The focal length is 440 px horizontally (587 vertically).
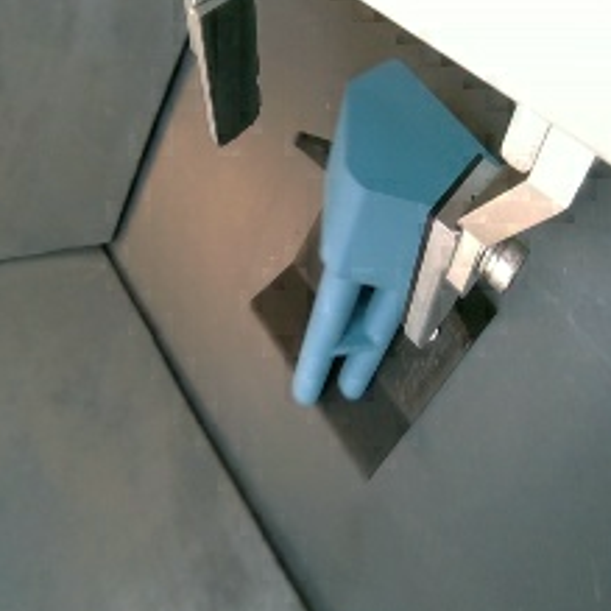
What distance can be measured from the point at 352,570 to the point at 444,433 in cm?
11.2

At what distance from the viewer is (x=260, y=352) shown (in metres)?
0.353

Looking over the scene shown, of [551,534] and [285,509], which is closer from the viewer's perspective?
[551,534]

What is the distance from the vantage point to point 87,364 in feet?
1.319

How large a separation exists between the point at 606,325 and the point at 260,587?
27.6 centimetres

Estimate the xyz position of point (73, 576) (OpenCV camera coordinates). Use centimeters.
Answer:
(-18.4, 16.2, 34.5)

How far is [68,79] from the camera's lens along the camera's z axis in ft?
1.191

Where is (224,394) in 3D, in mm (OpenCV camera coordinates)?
(-70, 58, 379)

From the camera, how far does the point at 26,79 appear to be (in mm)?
361

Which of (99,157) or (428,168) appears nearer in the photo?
(428,168)

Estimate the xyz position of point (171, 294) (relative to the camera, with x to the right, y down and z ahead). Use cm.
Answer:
(-12.4, -0.8, 40.2)

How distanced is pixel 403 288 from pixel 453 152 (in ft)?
0.151

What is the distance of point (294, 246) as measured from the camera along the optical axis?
0.327 metres

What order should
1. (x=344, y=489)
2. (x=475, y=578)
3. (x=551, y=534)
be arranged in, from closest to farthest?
1. (x=551, y=534)
2. (x=475, y=578)
3. (x=344, y=489)

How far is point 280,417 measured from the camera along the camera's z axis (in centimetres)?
35.0

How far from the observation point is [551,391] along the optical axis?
0.248m

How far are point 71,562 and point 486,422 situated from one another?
12.82 inches

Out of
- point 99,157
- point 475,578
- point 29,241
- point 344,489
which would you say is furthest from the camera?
point 29,241

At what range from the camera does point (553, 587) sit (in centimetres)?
25.7

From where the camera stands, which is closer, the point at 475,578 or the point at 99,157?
the point at 475,578

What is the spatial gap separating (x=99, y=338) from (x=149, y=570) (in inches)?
6.50

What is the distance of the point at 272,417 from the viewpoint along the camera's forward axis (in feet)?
1.161

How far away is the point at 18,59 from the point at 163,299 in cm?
19.2
